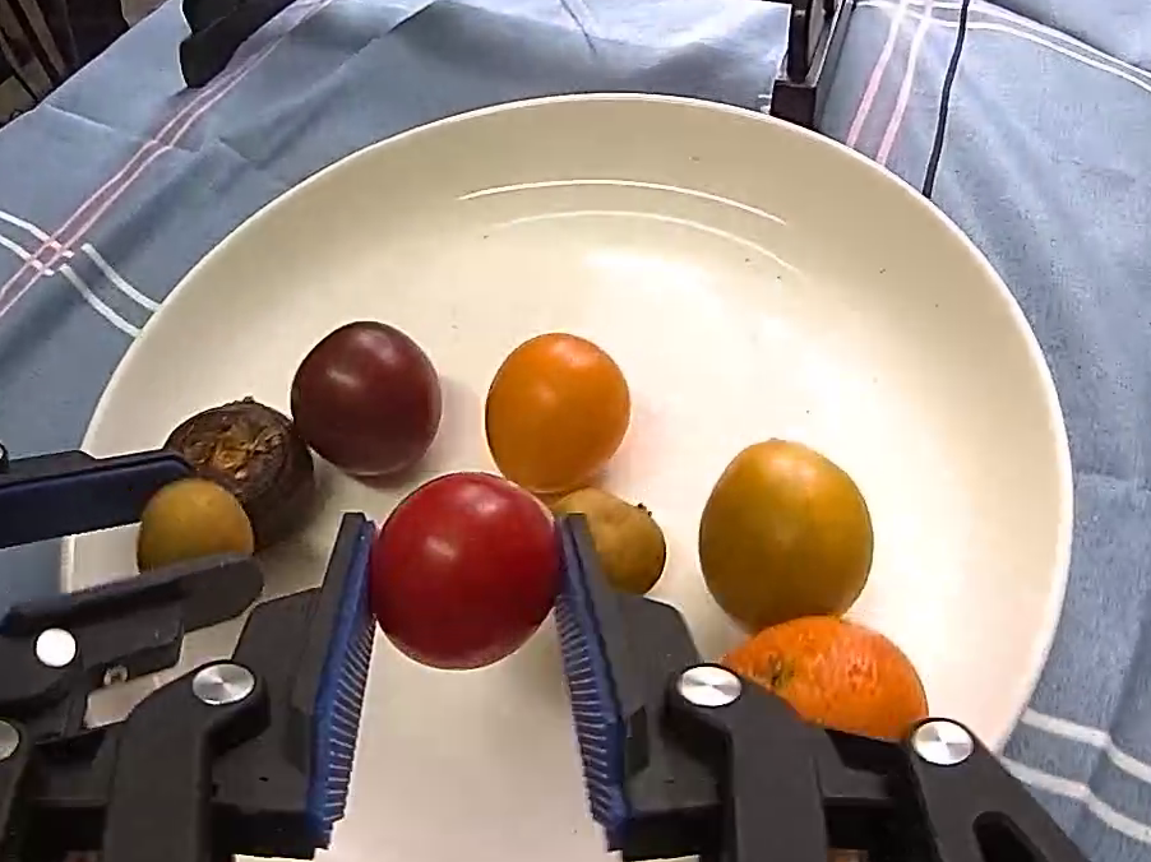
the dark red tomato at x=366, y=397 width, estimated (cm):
4
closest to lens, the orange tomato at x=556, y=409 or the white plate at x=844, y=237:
orange tomato
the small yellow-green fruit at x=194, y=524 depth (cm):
15
